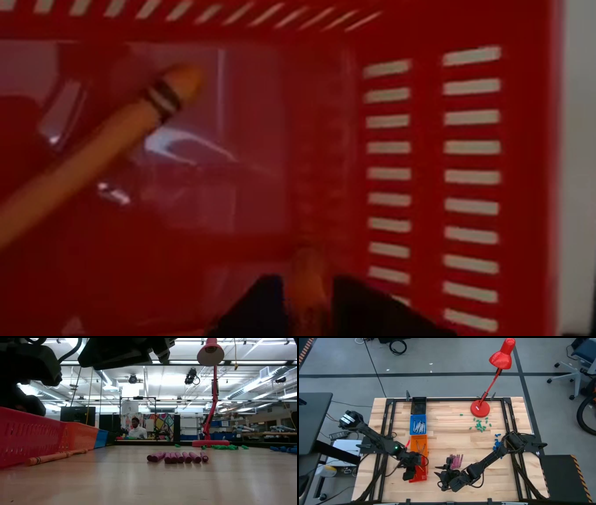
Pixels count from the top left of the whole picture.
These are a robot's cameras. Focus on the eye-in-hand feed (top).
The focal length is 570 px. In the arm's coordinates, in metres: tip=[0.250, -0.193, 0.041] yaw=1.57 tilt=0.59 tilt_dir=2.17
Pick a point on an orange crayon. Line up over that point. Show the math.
Orange crayon: pixel (308, 310)
Spot straight below the gripper: (217, 269)
Offset right in the picture ≈ -0.008 m (measured in the arm's xy plane; from this camera angle, the point appears right of the landing spot)
Offset up in the picture ≈ 0.001 m
Picture right, in the arm's axes = (cos(yaw), sin(yaw)) = (cos(1.57), sin(1.57)) = (0.001, 1.000)
Picture up, in the arm's axes = (-sin(yaw), cos(yaw)) = (-1.000, 0.001)
Move = offset right × picture right + offset up × picture up = -0.008 × (0.001, 1.000) + 0.001 × (-1.000, 0.001) = (-0.001, -0.008) m
Target = tip + move = (0.250, -0.193) + (-0.001, -0.008) = (0.249, -0.201) m
Length of the move = √((-0.001)² + (-0.008)²) = 0.008 m
Already lined up (within 0.02 m)? 0.008 < 0.02, so yes
